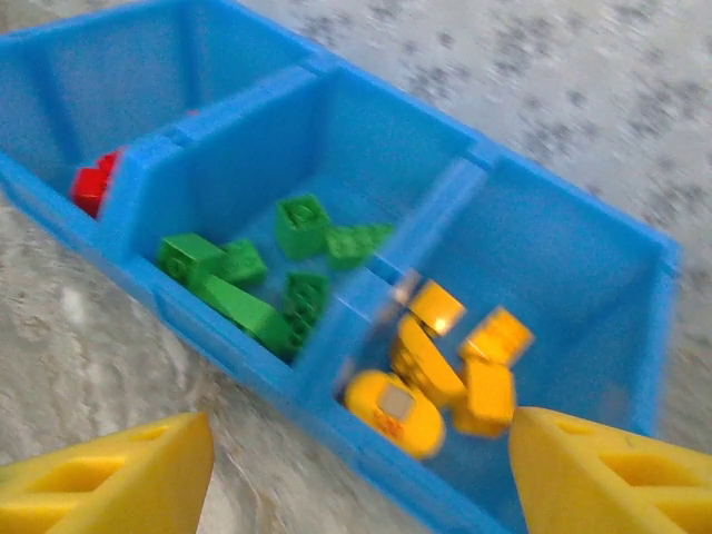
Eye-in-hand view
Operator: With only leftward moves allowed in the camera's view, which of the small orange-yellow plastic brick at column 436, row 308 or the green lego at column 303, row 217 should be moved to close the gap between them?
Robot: the small orange-yellow plastic brick
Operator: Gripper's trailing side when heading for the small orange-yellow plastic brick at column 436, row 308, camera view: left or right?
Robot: left
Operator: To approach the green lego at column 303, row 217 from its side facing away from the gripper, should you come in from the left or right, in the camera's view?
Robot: left
